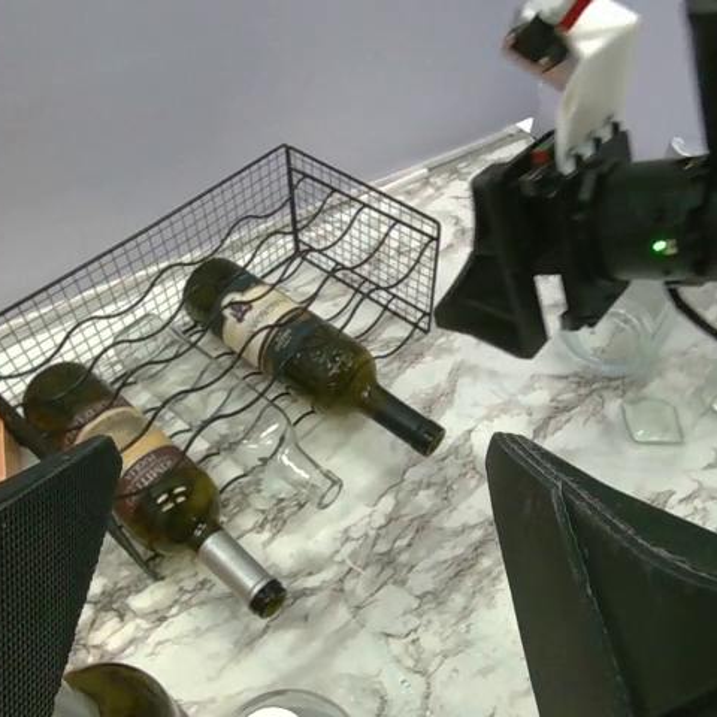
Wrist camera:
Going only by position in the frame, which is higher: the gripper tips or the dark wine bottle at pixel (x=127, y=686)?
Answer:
The gripper tips
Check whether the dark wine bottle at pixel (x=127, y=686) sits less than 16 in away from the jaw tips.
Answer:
Yes
